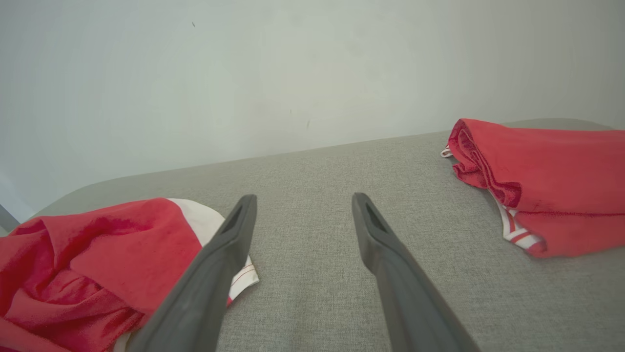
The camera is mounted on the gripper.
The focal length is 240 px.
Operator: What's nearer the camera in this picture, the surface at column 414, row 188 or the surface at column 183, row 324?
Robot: the surface at column 183, row 324
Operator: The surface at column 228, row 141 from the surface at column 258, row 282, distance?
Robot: 488 millimeters
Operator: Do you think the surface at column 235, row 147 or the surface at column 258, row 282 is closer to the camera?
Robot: the surface at column 258, row 282
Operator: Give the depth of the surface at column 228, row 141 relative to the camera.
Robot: 607 millimeters
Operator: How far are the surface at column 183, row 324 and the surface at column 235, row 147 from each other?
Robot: 600 millimeters
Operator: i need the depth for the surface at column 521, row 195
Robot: 177 millimeters
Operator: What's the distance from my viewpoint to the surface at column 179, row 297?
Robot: 63 millimeters
